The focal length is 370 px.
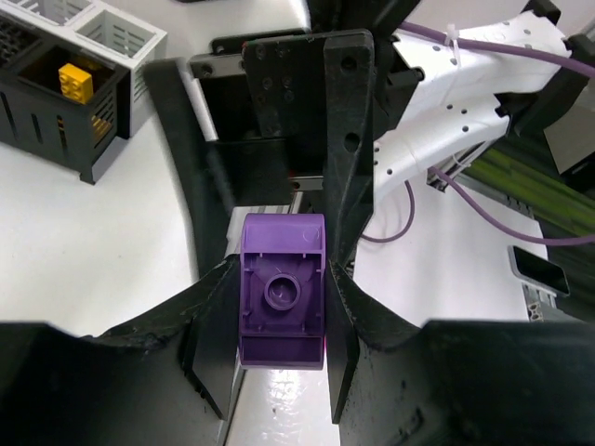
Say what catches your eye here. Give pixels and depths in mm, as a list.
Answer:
- purple lego [283, 290]: 137 mm

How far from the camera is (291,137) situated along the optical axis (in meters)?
0.201

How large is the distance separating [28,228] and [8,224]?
21mm

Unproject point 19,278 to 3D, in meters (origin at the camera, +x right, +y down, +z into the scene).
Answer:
(-0.319, 0.060, 0.413)

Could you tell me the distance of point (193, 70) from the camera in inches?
7.33

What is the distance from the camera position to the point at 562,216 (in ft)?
8.572

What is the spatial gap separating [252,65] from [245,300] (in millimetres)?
111

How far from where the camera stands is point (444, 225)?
0.745 metres

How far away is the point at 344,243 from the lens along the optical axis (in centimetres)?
19.6

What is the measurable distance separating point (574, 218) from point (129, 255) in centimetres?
314.0

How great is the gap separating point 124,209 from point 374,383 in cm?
52.1

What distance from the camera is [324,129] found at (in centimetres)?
19.4

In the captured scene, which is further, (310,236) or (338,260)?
(338,260)

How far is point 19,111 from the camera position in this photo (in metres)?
0.418

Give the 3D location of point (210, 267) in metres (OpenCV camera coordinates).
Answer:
(-0.046, 0.022, 0.194)

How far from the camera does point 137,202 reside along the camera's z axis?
518 mm
